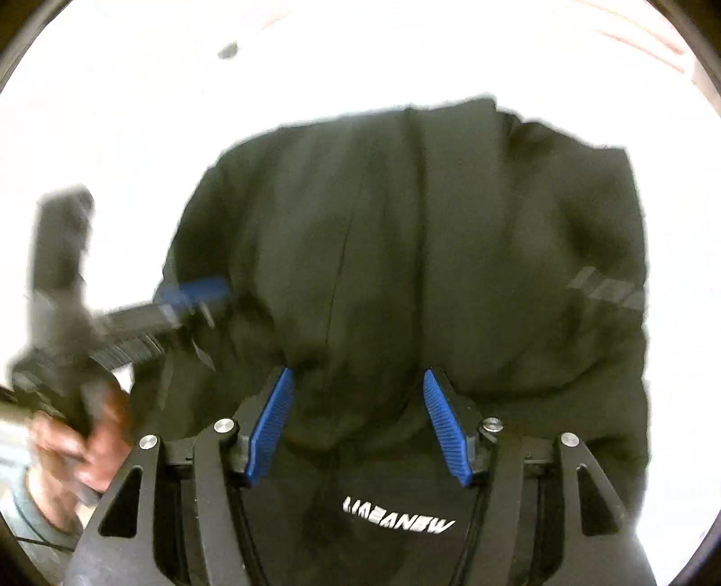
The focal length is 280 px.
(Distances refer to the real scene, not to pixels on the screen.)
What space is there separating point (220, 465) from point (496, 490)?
6.6cm

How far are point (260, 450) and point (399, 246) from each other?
112mm

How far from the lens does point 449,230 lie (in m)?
0.132

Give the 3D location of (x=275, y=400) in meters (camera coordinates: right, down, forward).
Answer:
(-0.030, 0.036, 0.089)

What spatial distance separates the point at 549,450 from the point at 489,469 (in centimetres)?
2.1

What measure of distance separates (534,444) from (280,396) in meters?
0.087

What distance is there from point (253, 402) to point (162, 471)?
0.134 ft

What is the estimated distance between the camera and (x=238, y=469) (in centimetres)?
5.7

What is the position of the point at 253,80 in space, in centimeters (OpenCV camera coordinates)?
(-17.5, -35.1, 31.6)

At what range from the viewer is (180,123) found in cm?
37.6

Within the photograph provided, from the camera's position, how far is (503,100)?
0.222 m

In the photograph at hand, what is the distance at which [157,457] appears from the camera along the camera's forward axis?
52 mm

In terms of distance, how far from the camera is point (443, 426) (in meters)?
0.086

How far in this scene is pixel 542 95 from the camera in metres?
0.210

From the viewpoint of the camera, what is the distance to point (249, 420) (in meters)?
0.075

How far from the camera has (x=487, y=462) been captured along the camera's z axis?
0.194 ft

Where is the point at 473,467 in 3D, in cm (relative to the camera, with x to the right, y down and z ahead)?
(3.0, 4.5, 5.9)
